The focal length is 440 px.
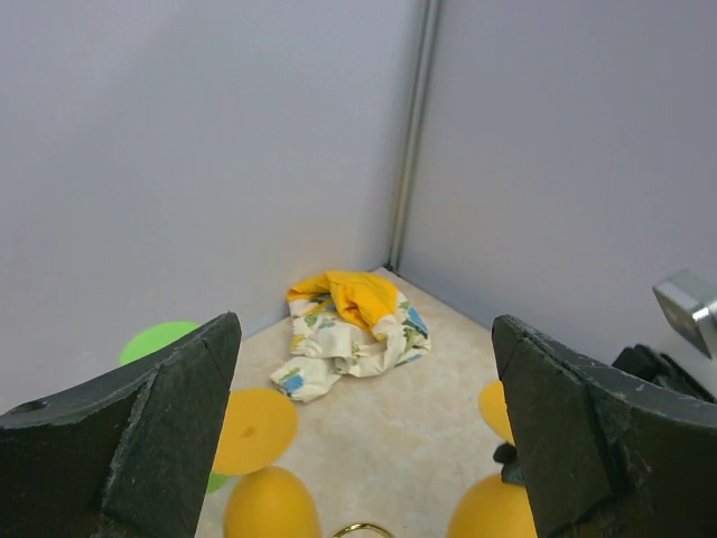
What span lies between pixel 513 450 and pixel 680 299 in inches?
5.53

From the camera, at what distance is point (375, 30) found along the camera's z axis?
709 millimetres

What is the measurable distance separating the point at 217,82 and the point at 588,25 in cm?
51.9

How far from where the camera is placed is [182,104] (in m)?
0.538

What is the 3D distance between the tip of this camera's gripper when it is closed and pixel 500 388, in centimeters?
18.9

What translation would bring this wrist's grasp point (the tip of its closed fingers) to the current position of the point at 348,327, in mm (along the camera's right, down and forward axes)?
(-26, 75, 564)

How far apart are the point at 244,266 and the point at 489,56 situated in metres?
0.535

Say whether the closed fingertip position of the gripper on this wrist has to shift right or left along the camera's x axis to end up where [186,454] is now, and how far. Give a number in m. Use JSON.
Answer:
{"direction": "left", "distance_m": 0.045}

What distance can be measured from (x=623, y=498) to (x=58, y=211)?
581mm

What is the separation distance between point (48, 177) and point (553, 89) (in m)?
0.689

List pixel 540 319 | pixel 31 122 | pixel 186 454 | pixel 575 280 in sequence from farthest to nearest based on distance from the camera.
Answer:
1. pixel 540 319
2. pixel 575 280
3. pixel 31 122
4. pixel 186 454

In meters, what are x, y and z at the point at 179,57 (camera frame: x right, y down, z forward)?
(-0.218, -0.250, 0.512)

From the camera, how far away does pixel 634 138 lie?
61.8 cm

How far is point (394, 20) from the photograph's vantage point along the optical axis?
2.394ft

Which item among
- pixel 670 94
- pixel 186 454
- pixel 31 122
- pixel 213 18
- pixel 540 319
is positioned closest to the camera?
pixel 186 454

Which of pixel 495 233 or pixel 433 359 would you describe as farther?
pixel 495 233

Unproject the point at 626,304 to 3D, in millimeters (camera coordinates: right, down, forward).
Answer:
(425, 56, 702)

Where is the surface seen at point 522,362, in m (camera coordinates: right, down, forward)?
(0.044, 0.026, 0.122)

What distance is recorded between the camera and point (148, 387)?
0.089 metres

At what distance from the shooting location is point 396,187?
93.5cm

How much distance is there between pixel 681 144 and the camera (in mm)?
583

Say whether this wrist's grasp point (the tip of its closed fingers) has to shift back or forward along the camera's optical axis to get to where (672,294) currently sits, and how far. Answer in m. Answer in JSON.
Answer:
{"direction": "forward", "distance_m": 0.116}

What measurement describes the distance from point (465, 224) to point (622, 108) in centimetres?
33.3

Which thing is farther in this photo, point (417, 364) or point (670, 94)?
point (417, 364)

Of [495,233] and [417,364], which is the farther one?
[495,233]

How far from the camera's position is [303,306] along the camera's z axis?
0.815 m

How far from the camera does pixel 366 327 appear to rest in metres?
0.731
